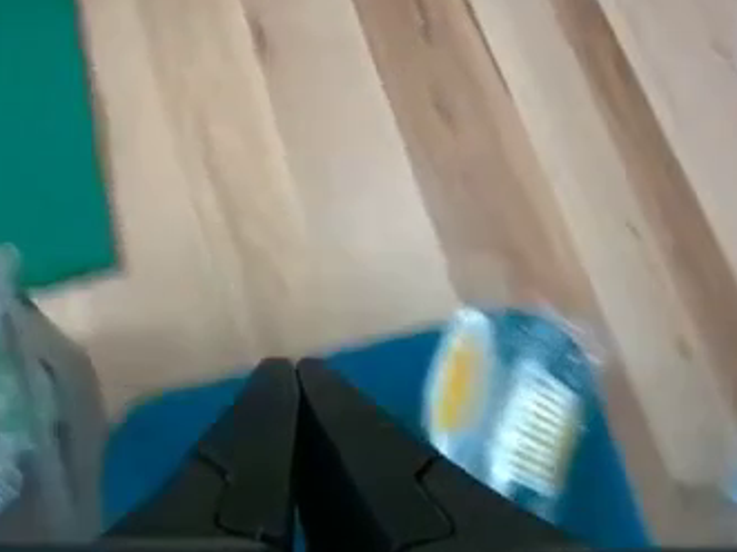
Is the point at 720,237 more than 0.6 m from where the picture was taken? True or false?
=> false
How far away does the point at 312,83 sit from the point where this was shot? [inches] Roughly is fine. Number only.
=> 12
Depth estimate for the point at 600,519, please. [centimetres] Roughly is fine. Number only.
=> 18
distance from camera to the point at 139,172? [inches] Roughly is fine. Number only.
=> 11
